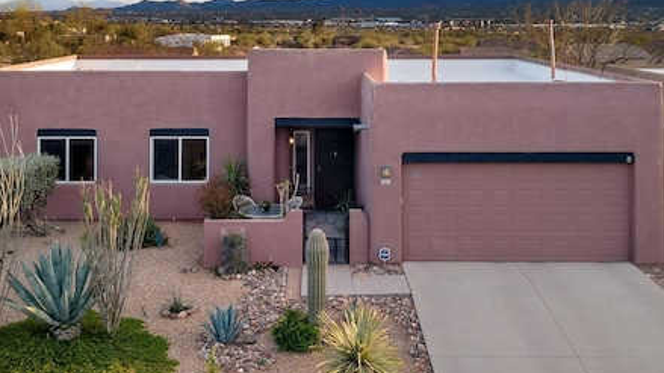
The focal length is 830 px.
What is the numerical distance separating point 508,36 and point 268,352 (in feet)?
158

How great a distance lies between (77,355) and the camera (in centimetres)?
1049

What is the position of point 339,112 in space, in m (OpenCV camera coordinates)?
(0.17, -1.66, 18.47)

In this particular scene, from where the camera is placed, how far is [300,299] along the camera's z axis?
13.3 meters

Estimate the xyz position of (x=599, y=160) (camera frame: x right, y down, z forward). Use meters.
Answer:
(4.94, -0.48, 15.32)

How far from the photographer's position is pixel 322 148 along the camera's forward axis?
63.1ft

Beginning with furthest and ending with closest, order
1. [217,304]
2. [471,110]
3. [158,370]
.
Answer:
1. [471,110]
2. [217,304]
3. [158,370]

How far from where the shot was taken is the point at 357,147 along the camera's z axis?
18.6 metres

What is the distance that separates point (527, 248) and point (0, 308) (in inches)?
361

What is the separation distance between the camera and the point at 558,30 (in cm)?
4102

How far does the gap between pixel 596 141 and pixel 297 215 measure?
5.68 m

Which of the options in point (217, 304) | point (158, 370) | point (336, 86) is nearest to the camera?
point (158, 370)

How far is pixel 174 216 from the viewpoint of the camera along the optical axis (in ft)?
61.6

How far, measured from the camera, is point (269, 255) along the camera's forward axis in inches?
601

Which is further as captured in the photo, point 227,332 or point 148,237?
point 148,237

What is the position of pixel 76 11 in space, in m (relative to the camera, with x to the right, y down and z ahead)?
(-18.67, -12.82, 60.14)

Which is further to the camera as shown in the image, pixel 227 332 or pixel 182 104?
pixel 182 104

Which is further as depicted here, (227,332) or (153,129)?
(153,129)

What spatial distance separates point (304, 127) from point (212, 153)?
2.18 m

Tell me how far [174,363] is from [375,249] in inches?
226

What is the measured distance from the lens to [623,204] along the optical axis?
1542 cm

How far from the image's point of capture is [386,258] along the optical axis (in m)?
15.4

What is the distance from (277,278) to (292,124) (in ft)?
16.2
